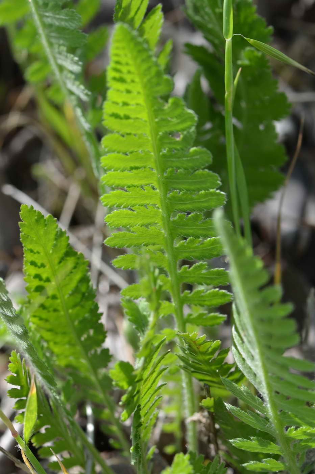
Q1. Need the pale dry stick at (281, 202)'s length. (in metres) Return JSON.
A1. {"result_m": 0.059}

Q2. Estimate the physical length of the green fern leaf at (154, 176) from the picture. (in metres) Return JSON.
A2. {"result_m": 0.110}

Q3. Which would the camera see as farther away: the pale dry stick at (281, 202) or the hairy stem at (174, 280)? Return JSON.
A3. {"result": "pale dry stick"}

